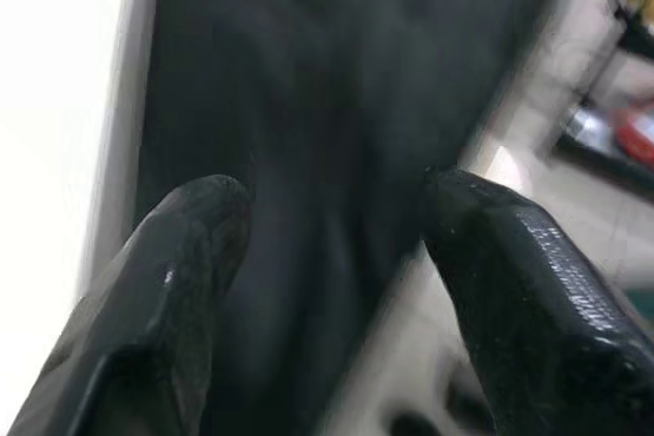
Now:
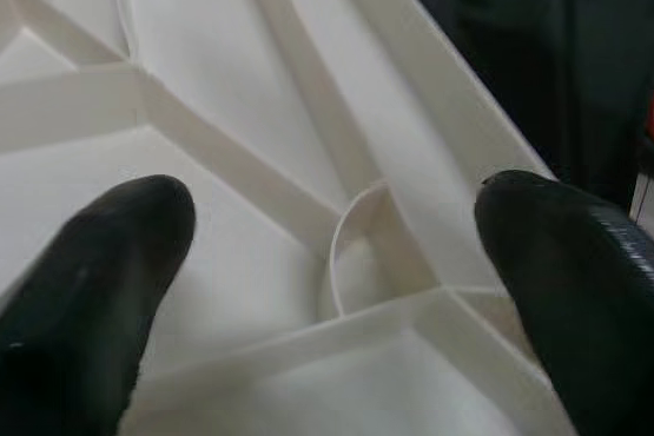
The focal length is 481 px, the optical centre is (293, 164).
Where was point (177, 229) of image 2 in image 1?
on the gripper
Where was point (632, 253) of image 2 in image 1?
on the gripper
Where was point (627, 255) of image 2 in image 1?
on the gripper
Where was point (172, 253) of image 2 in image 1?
on the gripper
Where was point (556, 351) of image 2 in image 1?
on the gripper
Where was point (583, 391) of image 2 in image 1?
on the gripper
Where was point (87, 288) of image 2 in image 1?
on the gripper
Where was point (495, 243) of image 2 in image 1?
on the gripper
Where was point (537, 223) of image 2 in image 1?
on the gripper
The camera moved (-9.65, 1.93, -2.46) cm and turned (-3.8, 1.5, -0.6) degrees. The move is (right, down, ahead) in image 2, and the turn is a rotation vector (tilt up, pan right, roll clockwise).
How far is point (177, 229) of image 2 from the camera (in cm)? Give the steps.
Same point in image 1: it moves with the camera, so can't triangulate
Estimated depth ≈ 8.7 cm
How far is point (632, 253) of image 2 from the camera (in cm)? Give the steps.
Same point in image 1: it moves with the camera, so can't triangulate
Estimated depth ≈ 6.2 cm
